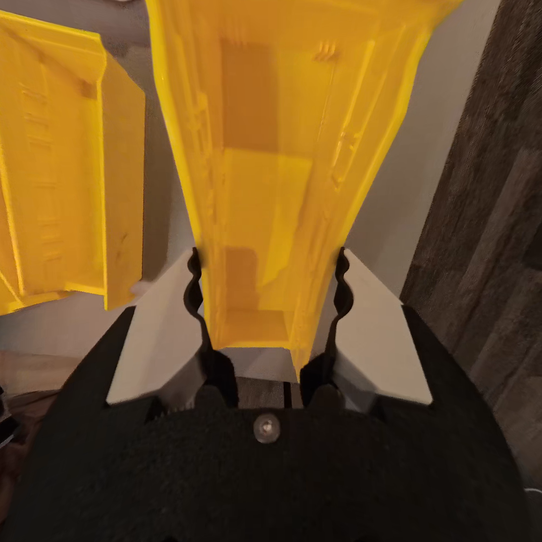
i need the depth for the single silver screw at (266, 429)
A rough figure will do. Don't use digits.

five centimetres

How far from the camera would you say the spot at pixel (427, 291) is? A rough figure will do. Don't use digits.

one hundred five centimetres

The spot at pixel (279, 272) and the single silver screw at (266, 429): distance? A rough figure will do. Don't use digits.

twenty-one centimetres

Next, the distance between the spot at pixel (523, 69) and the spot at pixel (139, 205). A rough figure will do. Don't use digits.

one hundred thirty centimetres

